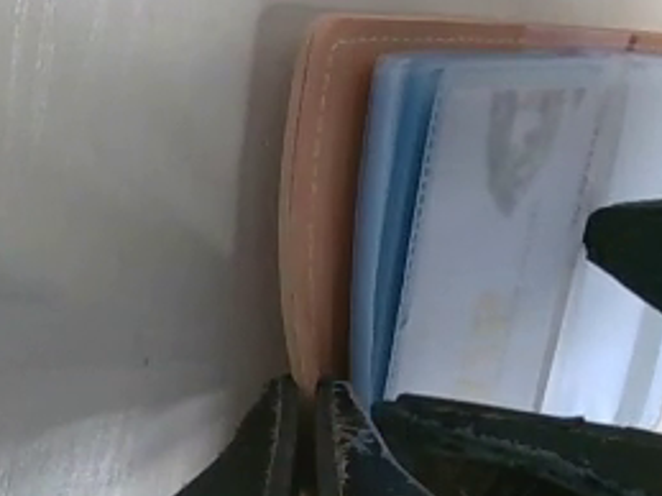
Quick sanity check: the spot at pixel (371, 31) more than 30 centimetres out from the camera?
No

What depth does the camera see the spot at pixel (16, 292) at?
12.1 centimetres

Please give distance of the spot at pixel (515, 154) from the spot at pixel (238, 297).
5.9 centimetres

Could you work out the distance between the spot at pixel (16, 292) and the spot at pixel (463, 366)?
9.1 centimetres

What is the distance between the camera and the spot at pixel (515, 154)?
17.8 centimetres

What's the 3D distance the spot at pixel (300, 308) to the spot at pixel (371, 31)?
4.1 centimetres

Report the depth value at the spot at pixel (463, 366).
18.4 centimetres

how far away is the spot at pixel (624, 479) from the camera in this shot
11.9 centimetres

